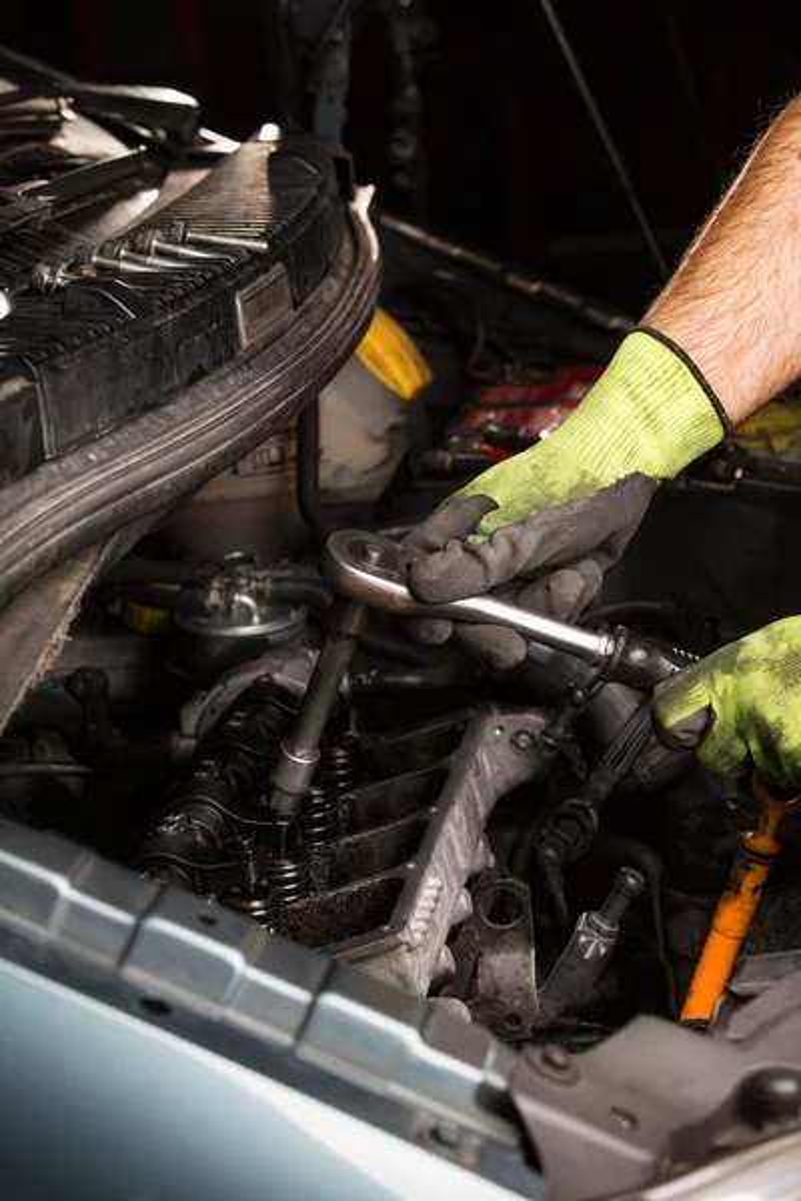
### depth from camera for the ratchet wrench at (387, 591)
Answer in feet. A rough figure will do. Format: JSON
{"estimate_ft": 4}

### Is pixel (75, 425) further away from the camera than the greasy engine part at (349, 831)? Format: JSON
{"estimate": false}

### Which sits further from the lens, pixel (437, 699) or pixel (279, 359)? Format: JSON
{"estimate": "pixel (437, 699)"}

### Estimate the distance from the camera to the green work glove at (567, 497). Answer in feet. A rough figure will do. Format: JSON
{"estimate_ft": 4}

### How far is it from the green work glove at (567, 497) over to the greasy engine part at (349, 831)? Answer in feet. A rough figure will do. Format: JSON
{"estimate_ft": 1}

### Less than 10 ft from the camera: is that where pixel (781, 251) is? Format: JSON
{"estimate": true}

